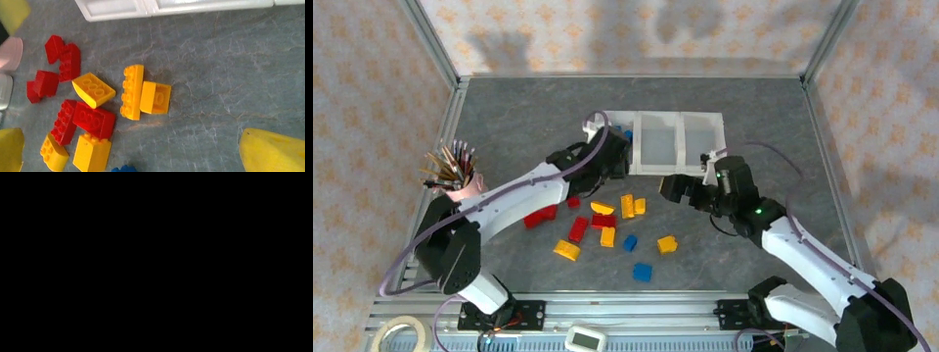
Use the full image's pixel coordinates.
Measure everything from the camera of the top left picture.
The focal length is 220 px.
(1) how far in front of the tool tip is the long yellow brick at pixel [132, 91], along the approach
(A) 0.085 m (B) 0.143 m
Solution: B
(2) how much further forward from the gripper tips to the yellow wedge at pixel [94, 89]
(A) 0.095 m (B) 0.175 m
Solution: B
(3) Would you need to slide right to line up with the yellow wedge at pixel [94, 89]?
(A) No (B) Yes
Solution: A
